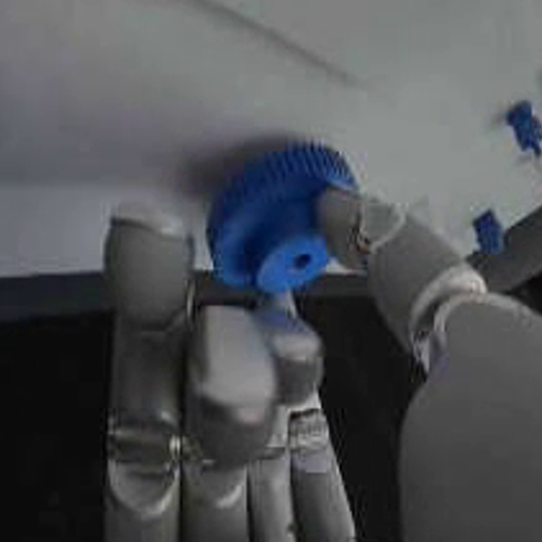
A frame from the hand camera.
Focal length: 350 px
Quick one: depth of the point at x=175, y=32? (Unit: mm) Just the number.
81
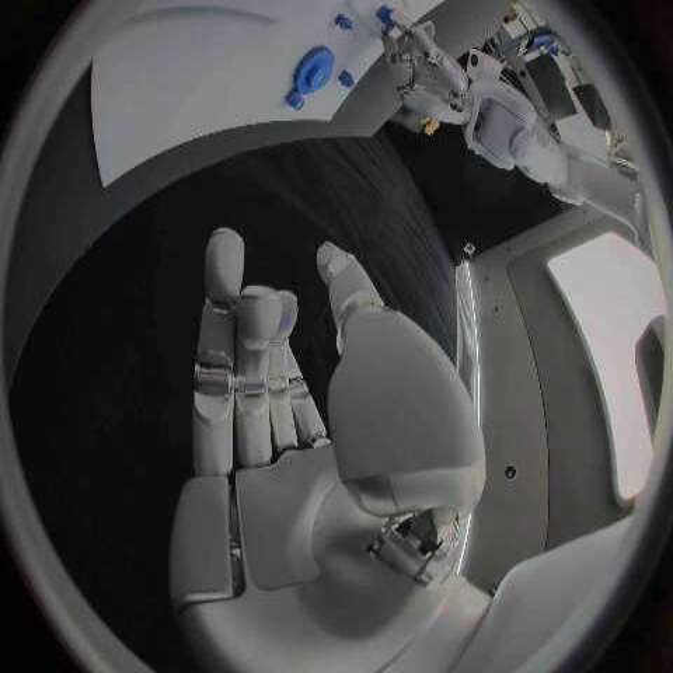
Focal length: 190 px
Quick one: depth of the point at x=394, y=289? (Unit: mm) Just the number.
1180
